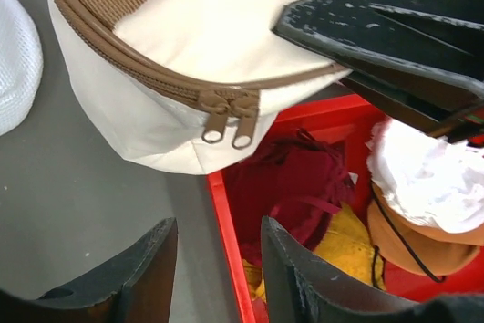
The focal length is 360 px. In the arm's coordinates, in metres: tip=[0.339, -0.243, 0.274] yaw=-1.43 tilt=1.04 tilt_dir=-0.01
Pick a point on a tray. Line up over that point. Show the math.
Tray: at (311, 119)
Going straight down, the gripper lands at: (165, 231)
Offset right in the image ≈ 0.144 m
Offset up in the image ≈ 0.115 m
Image right, in the arm's axes = (cos(yaw), sin(yaw)) = (cos(-1.43), sin(-1.43)) = (0.140, -0.990)
Image up, in the arm's axes = (-sin(yaw), cos(yaw)) = (0.990, 0.140)
Move = offset right × image right + offset up × image up = 0.144 × (0.140, -0.990) + 0.115 × (0.990, 0.140) = (0.134, -0.126) m
New position = tip + move = (0.339, -0.243) + (0.134, -0.126) = (0.473, -0.369) m
Length of the move = √(0.134² + (-0.126)²) = 0.184 m
Lined up before the move (within 0.02 m)? 0.184 ≥ 0.02, so no
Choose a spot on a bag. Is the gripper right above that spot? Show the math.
Bag: at (193, 26)
Going straight down, the gripper lands at: (165, 231)
Offset right in the image ≈ -0.014 m (measured parallel to the ground, though from here the point appears right of the landing spot)
Offset up in the image ≈ 0.077 m
Image right, in the arm's axes = (cos(yaw), sin(yaw)) = (cos(-1.43), sin(-1.43)) = (0.140, -0.990)
Image up, in the arm's axes = (-sin(yaw), cos(yaw)) = (0.990, 0.140)
Move = offset right × image right + offset up × image up = -0.014 × (0.140, -0.990) + 0.077 × (0.990, 0.140) = (0.074, 0.025) m
New position = tip + move = (0.339, -0.243) + (0.074, 0.025) = (0.413, -0.218) m
Length of the move = √(0.074² + 0.025²) = 0.078 m
Lined up (within 0.02 m)? 0.078 ≥ 0.02, so no
